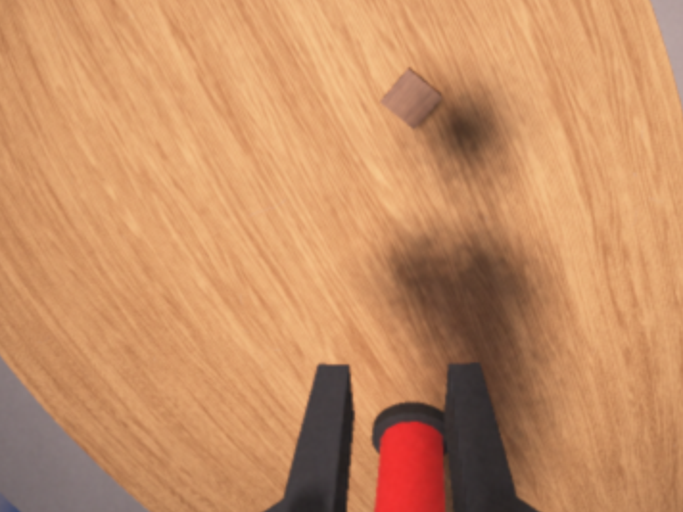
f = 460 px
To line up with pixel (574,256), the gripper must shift right.
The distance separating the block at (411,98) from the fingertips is 244mm.
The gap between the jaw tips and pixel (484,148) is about 277mm.
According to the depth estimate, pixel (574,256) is 392mm from the camera.
